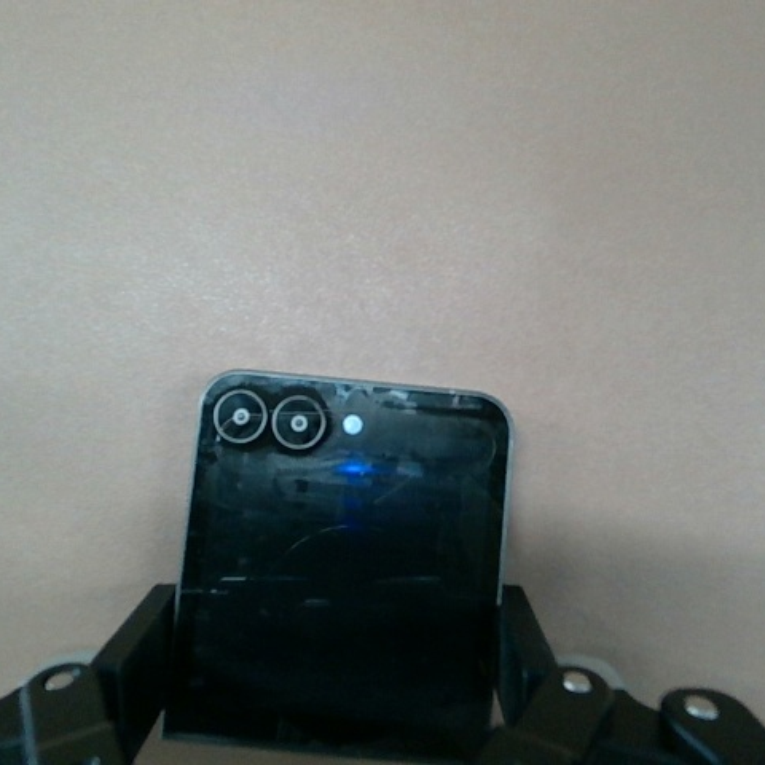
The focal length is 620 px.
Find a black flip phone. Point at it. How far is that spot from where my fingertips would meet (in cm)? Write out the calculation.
Where the fingertips would meet: at (342, 609), depth ~ 16.4 cm
Black flip phone: at (338, 593), depth ~ 13.8 cm
Forward = object depth - fingertip depth = 13.8 - 16.4 = -2.6 cm
Right of the fingertips ~ 0.1 cm
Down from the fingertips ~ -1.3 cm
Total distance = sqrt(forward**2 + right**2 + down**2) = sqrt((-2.6)**2 + 0.1**2 + (-1.3)**2) = 2.9 cm
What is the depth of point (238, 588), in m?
0.138
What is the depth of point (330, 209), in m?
0.160
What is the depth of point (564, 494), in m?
0.154
